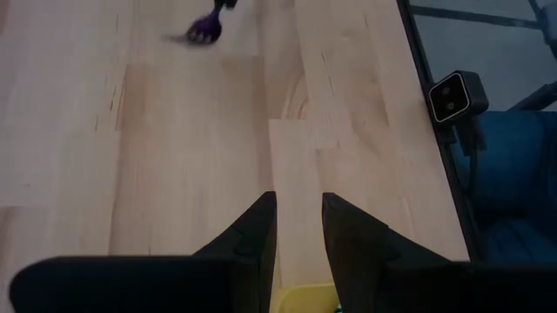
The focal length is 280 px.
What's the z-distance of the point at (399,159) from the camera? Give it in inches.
Approximately 12.2 inches.
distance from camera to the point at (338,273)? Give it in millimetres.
Around 87 millimetres.
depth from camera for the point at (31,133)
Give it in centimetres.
The depth is 24.2 centimetres.
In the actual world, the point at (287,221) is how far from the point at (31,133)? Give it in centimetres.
23.8 centimetres
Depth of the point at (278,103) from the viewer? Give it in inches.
Estimated at 11.9 inches.
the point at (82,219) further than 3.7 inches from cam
Yes
